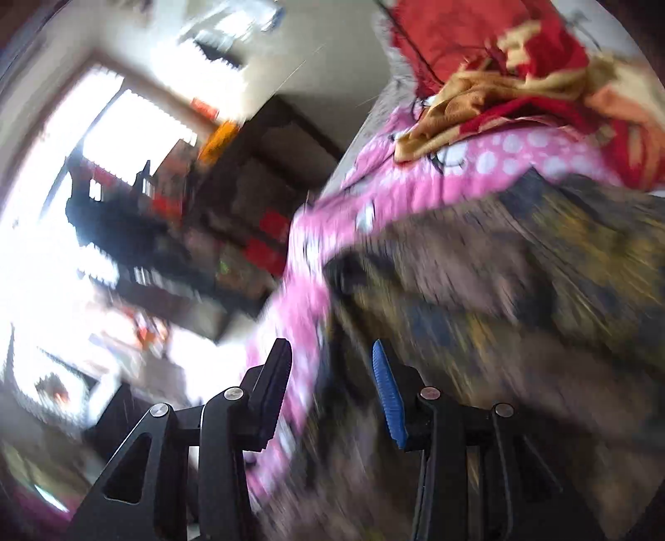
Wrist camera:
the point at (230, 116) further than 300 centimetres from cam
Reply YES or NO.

NO

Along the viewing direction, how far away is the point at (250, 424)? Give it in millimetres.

69 millimetres

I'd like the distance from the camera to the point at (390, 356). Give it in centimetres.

10.1 centimetres

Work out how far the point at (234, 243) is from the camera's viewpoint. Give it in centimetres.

199.2 centimetres

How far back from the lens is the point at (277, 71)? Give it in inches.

43.2 inches

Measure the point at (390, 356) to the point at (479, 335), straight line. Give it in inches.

2.6 inches

